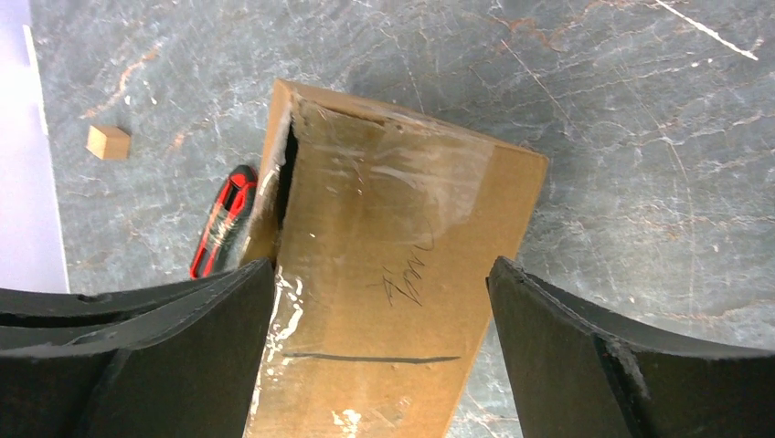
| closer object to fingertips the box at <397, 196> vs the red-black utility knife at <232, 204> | the box |
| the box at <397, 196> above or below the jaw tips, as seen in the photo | above |
